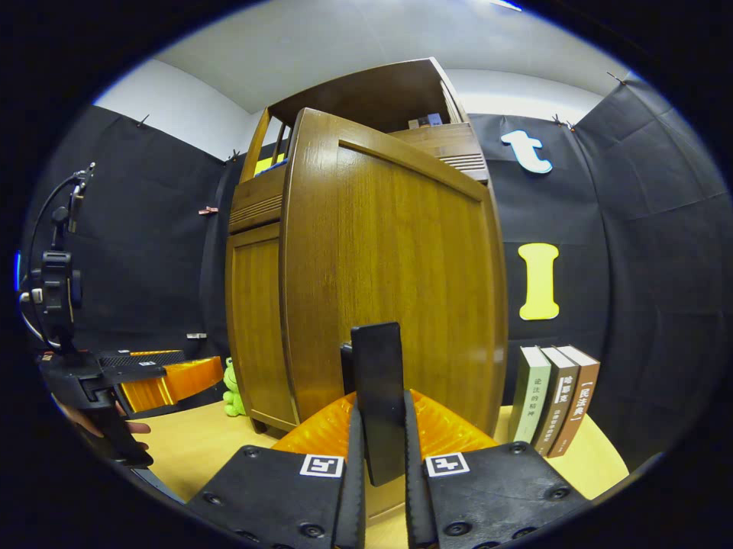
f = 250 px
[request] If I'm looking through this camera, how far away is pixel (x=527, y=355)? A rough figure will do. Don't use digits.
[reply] sixteen inches
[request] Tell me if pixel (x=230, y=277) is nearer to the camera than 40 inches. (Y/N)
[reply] Y
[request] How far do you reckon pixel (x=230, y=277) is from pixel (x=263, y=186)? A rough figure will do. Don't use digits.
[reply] ten inches
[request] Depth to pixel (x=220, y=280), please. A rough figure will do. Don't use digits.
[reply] forty-one inches
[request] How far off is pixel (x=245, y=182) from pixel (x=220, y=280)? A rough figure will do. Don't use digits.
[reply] twenty-nine inches
